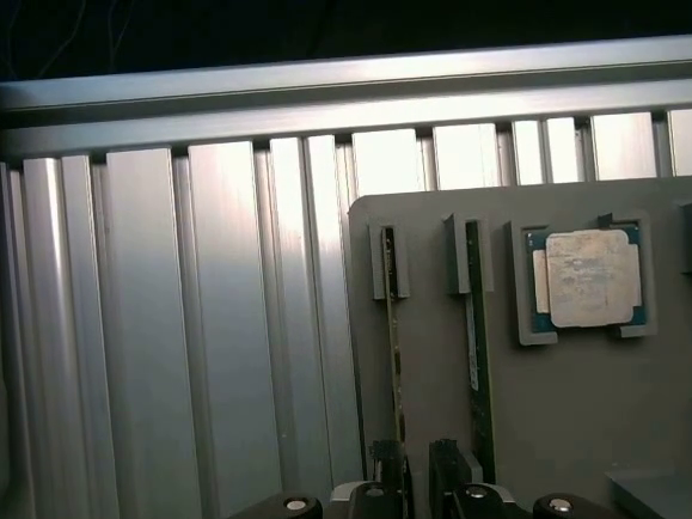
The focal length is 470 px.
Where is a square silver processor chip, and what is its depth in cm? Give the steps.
Location: (593, 263)
Opposite edges: (590, 230), (596, 325)
Size in the image = sqrt((596 - 590)^2 + (325 - 230)^2) = 95 px
True size ≈ 4.3 cm
Depth = focal length * true size / size in the image = 470 * 4.3 / 95 = 21.3 cm
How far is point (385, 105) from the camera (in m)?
0.23
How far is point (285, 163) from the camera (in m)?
0.23
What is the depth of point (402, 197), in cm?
22.5
